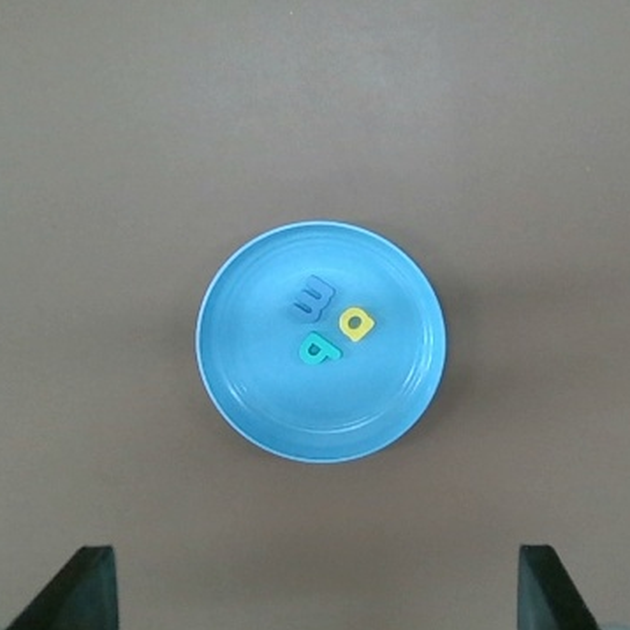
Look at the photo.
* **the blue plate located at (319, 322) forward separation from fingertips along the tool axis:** 0.394 m
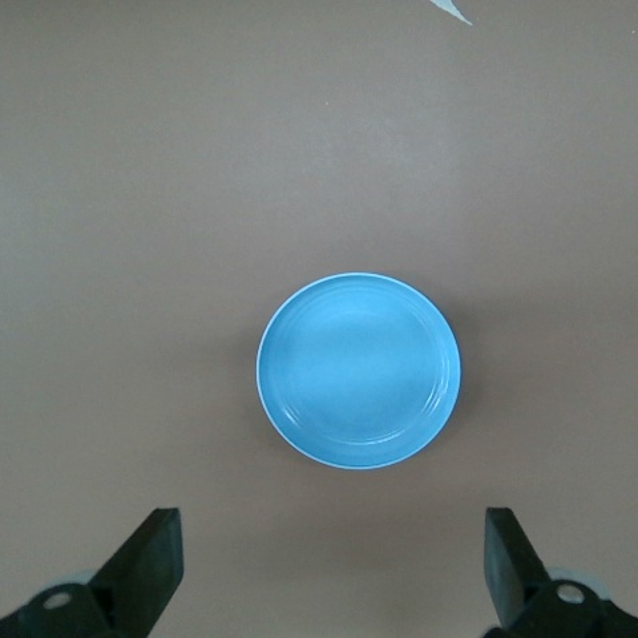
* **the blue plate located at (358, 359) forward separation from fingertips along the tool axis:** 0.351 m
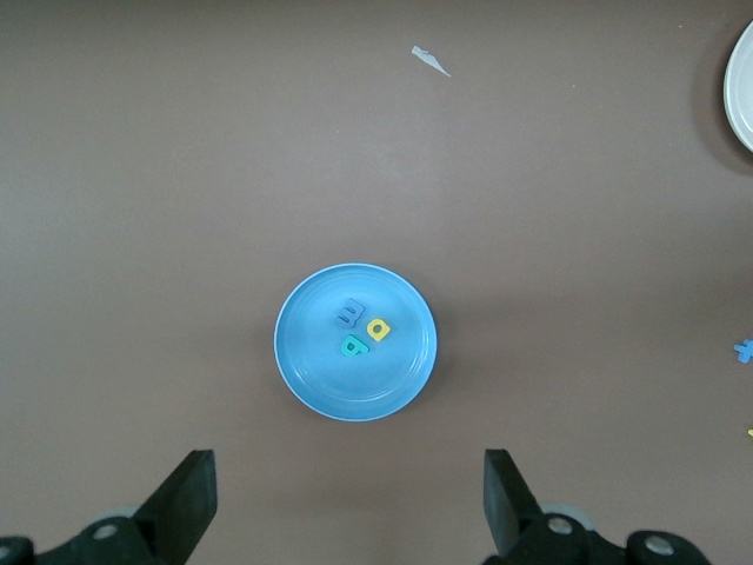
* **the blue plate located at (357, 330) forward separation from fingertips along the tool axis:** 0.405 m
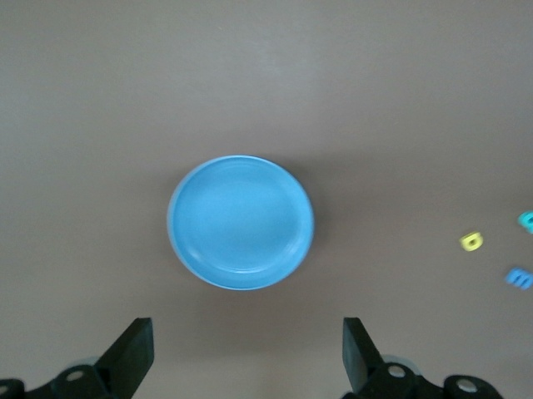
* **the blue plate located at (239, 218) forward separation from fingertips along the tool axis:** 0.298 m
